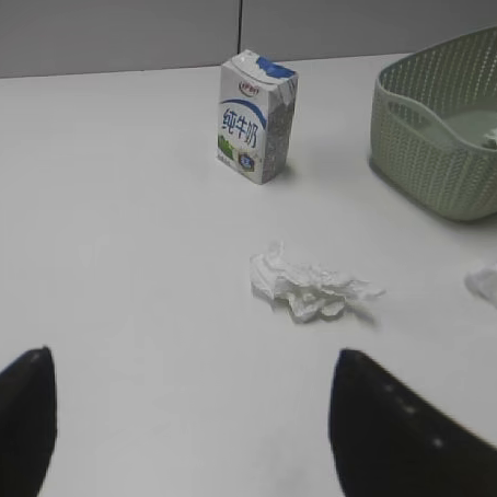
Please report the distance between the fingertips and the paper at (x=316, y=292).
roughly 0.290 meters
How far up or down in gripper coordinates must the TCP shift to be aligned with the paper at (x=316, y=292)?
down 0.101 meters
